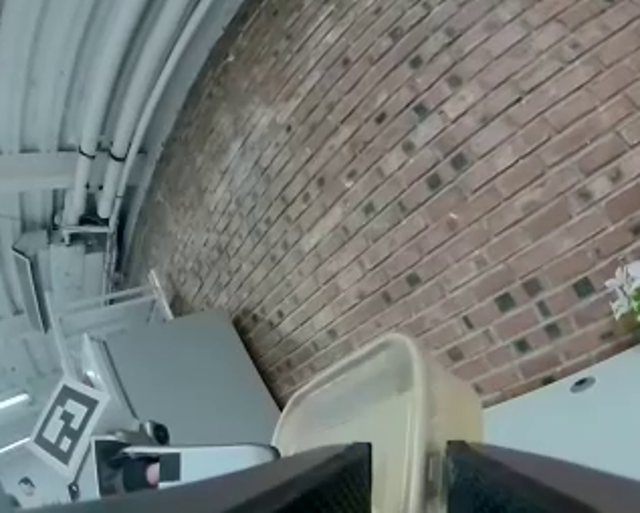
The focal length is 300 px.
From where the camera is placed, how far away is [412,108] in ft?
2.425

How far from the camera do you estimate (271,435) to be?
106.7 centimetres

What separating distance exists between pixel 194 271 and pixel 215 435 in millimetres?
841

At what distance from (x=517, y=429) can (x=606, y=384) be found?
0.204 meters

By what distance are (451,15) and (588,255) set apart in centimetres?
69.3

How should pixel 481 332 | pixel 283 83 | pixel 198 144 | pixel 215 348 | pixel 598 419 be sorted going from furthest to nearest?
pixel 198 144, pixel 215 348, pixel 283 83, pixel 481 332, pixel 598 419

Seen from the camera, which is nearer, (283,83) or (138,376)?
(138,376)

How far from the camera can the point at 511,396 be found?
0.618 m

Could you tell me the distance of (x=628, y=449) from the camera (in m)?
0.221

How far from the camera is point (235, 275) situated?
132.5 cm

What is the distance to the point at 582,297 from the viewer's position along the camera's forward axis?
1.640 feet

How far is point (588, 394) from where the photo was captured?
392 mm

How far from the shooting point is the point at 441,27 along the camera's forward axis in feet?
2.179

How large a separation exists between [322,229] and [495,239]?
0.531m

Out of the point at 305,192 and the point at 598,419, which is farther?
the point at 305,192

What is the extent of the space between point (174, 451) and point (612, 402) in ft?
2.021

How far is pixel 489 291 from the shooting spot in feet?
2.121

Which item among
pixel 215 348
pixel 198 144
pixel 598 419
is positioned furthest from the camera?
pixel 198 144

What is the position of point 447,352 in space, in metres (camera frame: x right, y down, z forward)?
(0.332, 0.256, 0.733)

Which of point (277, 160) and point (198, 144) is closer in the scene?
point (277, 160)

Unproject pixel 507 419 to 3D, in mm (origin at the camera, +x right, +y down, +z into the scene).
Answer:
(405, 365, 530)

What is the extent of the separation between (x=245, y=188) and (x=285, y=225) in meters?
0.267

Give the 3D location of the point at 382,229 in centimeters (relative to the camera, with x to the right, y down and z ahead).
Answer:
(16.9, -7.7, 83.2)
